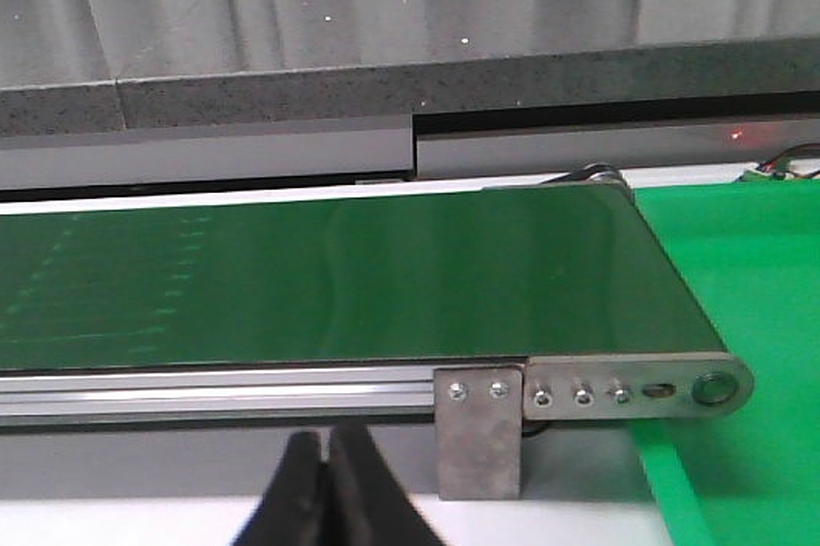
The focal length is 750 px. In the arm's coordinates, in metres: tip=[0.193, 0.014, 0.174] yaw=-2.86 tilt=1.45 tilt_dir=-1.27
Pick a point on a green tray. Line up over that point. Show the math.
Green tray: at (743, 495)
Where the gripper would land: below the picture
Error right in the picture ≈ 0.141 m
Error up in the picture ≈ 0.134 m
Picture right, in the arm's axes = (cos(yaw), sin(yaw)) = (cos(-2.86), sin(-2.86)) = (-0.961, -0.278)
Picture up, in the arm's axes = (-sin(yaw), cos(yaw)) = (0.278, -0.961)
Move = error right × picture right + error up × picture up = 0.141 × (-0.961, -0.278) + 0.134 × (0.278, -0.961) = (-0.098, -0.168) m
New position = tip + move = (0.193, 0.014) + (-0.098, -0.168) = (0.095, -0.154) m
Length of the move = √((-0.098)² + (-0.168)²) = 0.194 m
Lined up before moving (within 0.02 m)? 0.194 ≥ 0.02, so no
